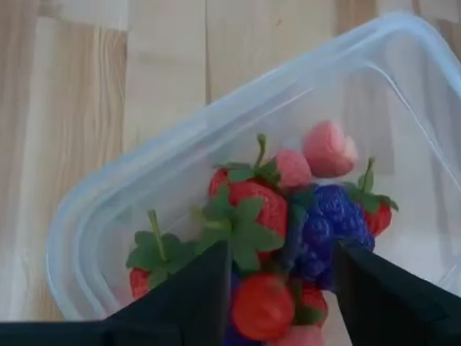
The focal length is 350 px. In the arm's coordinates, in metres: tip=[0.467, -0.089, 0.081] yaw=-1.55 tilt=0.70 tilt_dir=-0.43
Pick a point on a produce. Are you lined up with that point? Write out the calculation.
Produce: at (270, 217)
Going straight down, the gripper lands at: (252, 260)
Error right in the picture ≈ 0.008 m
Error up in the picture ≈ 0.018 m
Picture right, in the arm's axes = (cos(yaw), sin(yaw)) = (cos(-1.55), sin(-1.55)) = (0.021, -1.000)
Picture up, in the arm's axes = (-sin(yaw), cos(yaw)) = (1.000, 0.021)
Move = error right × picture right + error up × picture up = 0.008 × (0.021, -1.000) + 0.018 × (1.000, 0.021) = (0.018, -0.008) m
Goal = tip + move = (0.467, -0.089) + (0.018, -0.008) = (0.485, -0.097) m
Length of the move = √(0.018² + (-0.008)²) = 0.01970 m
Lined up (within 0.02 m)? 0.01970 < 0.02, so yes
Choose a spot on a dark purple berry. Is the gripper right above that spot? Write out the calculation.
Dark purple berry: at (327, 229)
Going straight down, the gripper lands at: (252, 260)
Error right in the picture ≈ 0.037 m
Error up in the picture ≈ 0.015 m
Picture right, in the arm's axes = (cos(yaw), sin(yaw)) = (cos(-1.55), sin(-1.55)) = (0.021, -1.000)
Picture up, in the arm's axes = (-sin(yaw), cos(yaw)) = (1.000, 0.021)
Move = error right × picture right + error up × picture up = 0.037 × (0.021, -1.000) + 0.015 × (1.000, 0.021) = (0.016, -0.037) m
Goal = tip + move = (0.467, -0.089) + (0.016, -0.037) = (0.483, -0.126) m
Length of the move = √(0.016² + (-0.037)²) = 0.040 m
Lined up (within 0.02 m)? 0.040 ≥ 0.02, so no
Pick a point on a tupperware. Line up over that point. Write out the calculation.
Tupperware: at (457, 159)
Going straight down, the gripper lands at: (252, 260)
Error right in the picture ≈ 0.183 m
Error up in the picture ≈ 0.083 m
Picture right, in the arm's axes = (cos(yaw), sin(yaw)) = (cos(-1.55), sin(-1.55)) = (0.021, -1.000)
Picture up, in the arm's axes = (-sin(yaw), cos(yaw)) = (1.000, 0.021)
Move = error right × picture right + error up × picture up = 0.183 × (0.021, -1.000) + 0.083 × (1.000, 0.021) = (0.087, -0.181) m
Goal = tip + move = (0.467, -0.089) + (0.087, -0.181) = (0.554, -0.270) m
Length of the move = √(0.087² + (-0.181)²) = 0.201 m
Lined up already (within 0.02 m)? 0.201 ≥ 0.02, so no
